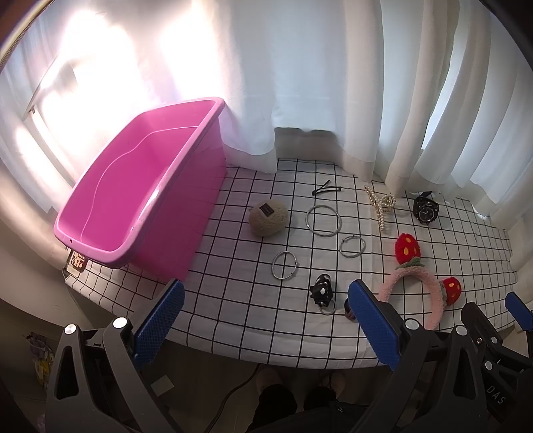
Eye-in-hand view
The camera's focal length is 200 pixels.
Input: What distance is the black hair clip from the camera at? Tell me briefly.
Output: Roughly 43.2 cm.
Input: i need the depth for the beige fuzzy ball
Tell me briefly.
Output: 36.2 cm, roughly.
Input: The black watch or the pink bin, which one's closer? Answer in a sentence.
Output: Pretty sure it's the black watch.
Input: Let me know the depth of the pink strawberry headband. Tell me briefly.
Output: Roughly 30.3 cm.
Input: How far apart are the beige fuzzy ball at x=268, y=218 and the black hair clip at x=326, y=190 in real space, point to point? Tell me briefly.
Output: ~16.1 cm
